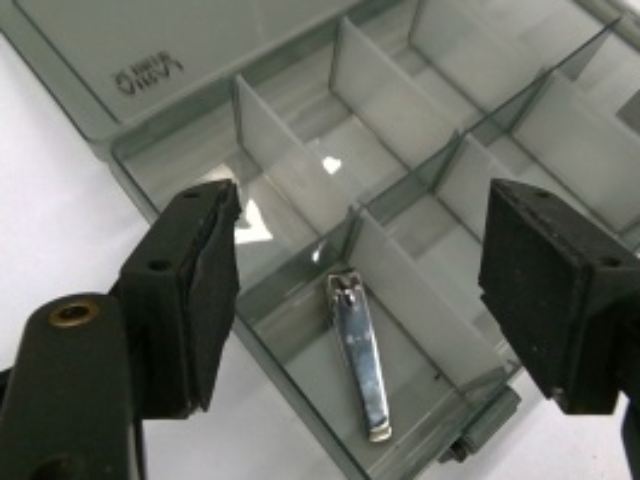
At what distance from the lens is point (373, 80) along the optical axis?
19.5 cm

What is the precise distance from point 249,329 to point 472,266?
97mm

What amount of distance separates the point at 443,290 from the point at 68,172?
149 millimetres

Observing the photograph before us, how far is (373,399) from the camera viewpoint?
0.563 feet

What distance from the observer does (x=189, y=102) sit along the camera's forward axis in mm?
174

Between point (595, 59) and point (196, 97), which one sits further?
point (595, 59)

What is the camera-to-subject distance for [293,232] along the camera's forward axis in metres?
0.197

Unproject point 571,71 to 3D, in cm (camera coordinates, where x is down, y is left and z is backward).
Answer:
(-7.0, -10.4, -21.1)

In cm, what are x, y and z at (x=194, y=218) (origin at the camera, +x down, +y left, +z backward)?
(-0.4, 2.1, -8.9)

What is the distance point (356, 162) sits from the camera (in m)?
0.212

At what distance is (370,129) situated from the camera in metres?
0.217

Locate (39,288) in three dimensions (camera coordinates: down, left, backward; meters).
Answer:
(0.016, 0.096, -0.180)

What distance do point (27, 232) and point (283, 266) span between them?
103 millimetres

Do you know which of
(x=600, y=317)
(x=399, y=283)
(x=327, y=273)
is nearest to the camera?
(x=600, y=317)

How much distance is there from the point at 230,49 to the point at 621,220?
0.571 feet

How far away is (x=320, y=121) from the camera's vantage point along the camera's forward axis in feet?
0.714

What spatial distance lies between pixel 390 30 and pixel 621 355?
0.195 m

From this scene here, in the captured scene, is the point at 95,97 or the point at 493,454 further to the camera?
the point at 95,97

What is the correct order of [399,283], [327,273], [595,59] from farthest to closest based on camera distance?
1. [595,59]
2. [327,273]
3. [399,283]

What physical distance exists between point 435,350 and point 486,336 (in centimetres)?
2.5

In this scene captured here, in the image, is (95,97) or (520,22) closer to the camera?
(95,97)

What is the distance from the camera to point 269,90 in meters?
0.218

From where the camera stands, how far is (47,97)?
21.3 cm
